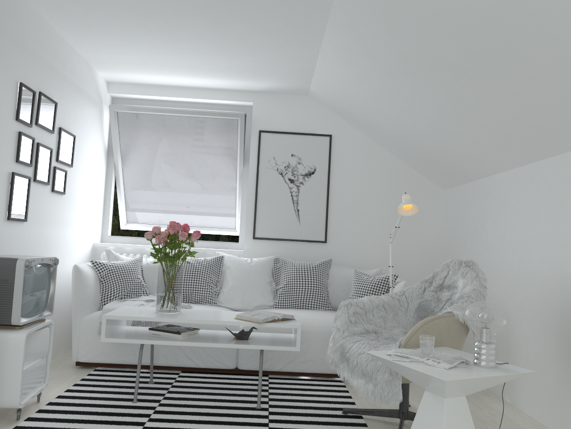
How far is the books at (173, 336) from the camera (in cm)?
320.2
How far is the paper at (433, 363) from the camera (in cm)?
221.7
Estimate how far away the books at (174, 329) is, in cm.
321.2
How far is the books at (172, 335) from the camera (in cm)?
320.6
